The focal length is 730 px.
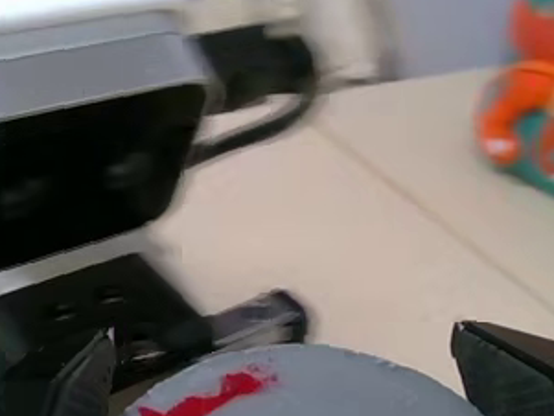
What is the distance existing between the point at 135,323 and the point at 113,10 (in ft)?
0.185

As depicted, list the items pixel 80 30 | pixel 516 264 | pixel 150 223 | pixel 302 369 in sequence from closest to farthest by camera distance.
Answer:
1. pixel 302 369
2. pixel 80 30
3. pixel 150 223
4. pixel 516 264

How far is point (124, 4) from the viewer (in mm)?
115

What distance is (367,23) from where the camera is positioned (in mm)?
1062

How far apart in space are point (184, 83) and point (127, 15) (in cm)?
1.4

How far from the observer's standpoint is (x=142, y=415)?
78 millimetres

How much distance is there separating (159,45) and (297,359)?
0.056 metres

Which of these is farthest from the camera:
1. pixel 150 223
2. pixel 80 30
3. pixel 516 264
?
pixel 516 264

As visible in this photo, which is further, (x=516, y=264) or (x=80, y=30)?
(x=516, y=264)

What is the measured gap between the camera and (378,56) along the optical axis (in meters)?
1.044

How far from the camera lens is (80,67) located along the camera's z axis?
0.109m

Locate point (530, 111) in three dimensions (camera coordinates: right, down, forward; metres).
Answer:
(0.159, -0.060, 0.475)

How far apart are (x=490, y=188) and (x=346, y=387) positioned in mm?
434

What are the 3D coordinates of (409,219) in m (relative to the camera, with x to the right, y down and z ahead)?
(0.083, 0.008, 0.465)

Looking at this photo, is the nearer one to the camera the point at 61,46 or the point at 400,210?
the point at 61,46

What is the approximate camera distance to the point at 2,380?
0.243ft

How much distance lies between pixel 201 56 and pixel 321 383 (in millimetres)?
59

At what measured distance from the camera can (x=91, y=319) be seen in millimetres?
134

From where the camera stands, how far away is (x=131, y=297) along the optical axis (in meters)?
0.141

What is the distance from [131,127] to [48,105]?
0.051 feet

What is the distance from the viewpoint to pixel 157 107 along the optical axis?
115 mm

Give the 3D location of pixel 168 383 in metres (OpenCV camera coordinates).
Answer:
(-0.013, 0.020, 0.082)
